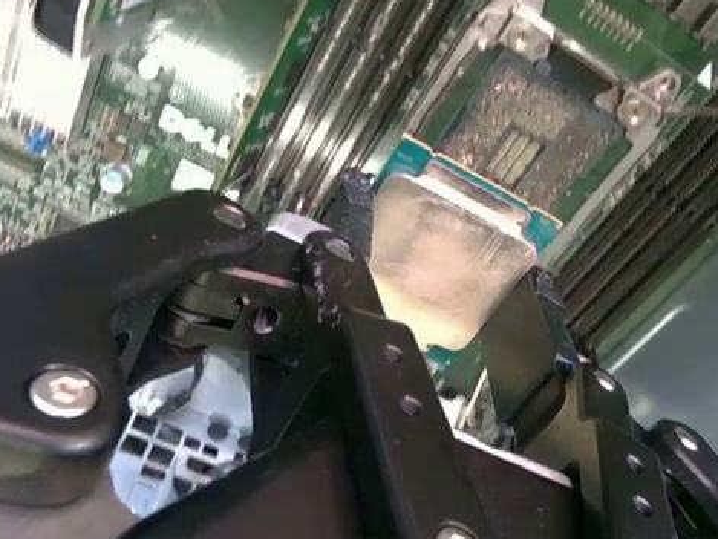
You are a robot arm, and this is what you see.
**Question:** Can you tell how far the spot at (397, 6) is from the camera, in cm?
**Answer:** 19

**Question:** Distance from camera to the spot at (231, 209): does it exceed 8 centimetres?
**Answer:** yep

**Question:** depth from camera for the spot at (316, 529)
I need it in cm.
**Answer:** 6

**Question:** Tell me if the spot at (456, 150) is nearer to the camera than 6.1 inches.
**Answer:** nope

